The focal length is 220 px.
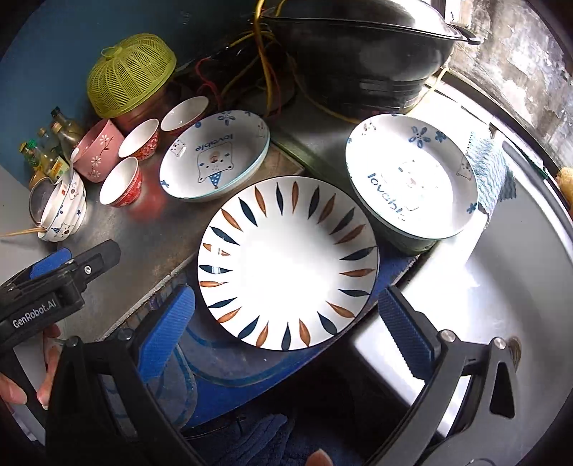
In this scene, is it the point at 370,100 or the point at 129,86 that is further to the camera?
the point at 129,86

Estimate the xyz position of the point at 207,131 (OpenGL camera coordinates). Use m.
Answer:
(-0.134, 0.171, -0.348)

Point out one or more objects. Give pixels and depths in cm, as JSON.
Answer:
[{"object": "bear-print plate", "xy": [214, 153], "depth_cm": 33.3}]

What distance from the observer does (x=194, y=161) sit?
337 millimetres

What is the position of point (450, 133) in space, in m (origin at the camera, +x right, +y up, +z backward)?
(0.290, 0.162, -0.273)

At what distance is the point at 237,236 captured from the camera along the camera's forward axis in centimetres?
27.0

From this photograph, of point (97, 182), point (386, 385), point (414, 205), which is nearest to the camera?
point (386, 385)

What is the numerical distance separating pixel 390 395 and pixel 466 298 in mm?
140

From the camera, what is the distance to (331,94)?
27.8 cm

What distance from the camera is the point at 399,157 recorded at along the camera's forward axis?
25.2 cm

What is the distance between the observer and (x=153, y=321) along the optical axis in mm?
73

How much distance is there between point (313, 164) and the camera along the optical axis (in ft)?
0.956

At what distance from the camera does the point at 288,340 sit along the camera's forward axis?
0.199 metres

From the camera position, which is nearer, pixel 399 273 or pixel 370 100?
pixel 399 273

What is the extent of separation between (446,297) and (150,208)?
1.470 ft

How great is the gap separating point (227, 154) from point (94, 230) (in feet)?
1.133

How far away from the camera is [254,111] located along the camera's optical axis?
36.4 cm
